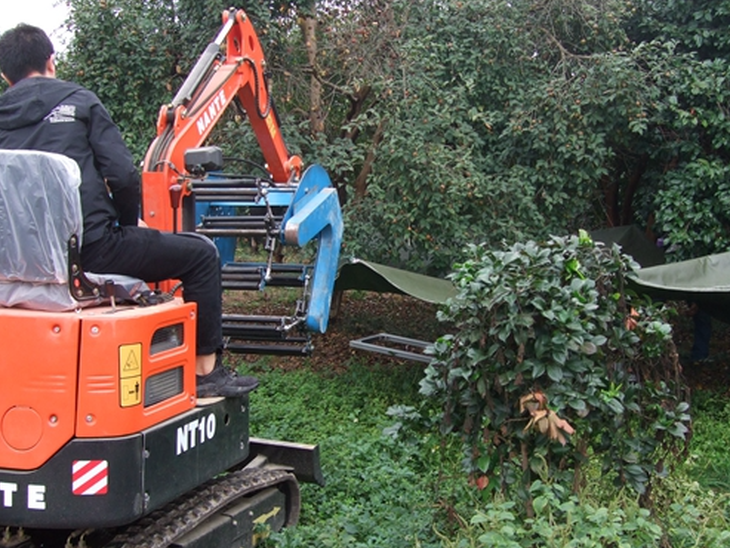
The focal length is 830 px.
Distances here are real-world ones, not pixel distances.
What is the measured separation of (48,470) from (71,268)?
781 mm

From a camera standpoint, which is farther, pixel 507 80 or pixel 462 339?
pixel 507 80

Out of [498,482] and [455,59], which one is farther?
[455,59]

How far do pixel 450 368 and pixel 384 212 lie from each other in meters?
4.41

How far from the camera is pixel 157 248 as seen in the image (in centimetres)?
365

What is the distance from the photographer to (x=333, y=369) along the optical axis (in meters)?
8.07

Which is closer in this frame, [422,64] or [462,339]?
[462,339]

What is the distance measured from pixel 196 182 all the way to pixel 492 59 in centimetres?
426

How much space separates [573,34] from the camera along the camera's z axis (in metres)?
8.61

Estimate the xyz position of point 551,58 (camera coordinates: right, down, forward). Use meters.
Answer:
(1.98, -2.28, 8.73)

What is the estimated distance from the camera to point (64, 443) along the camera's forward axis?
10.6 feet

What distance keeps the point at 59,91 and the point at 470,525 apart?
246 cm

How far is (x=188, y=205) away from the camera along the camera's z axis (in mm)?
4269

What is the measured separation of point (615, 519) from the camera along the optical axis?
3151 millimetres

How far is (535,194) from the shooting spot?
810 cm

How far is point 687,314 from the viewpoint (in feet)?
35.4

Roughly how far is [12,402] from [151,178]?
1331 millimetres

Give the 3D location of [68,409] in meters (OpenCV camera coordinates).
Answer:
(-1.14, 0.52, 3.22)

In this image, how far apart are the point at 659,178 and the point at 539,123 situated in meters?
1.57

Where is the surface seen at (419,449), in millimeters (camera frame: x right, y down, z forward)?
(258, 823, 3888)

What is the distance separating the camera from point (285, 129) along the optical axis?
809 cm
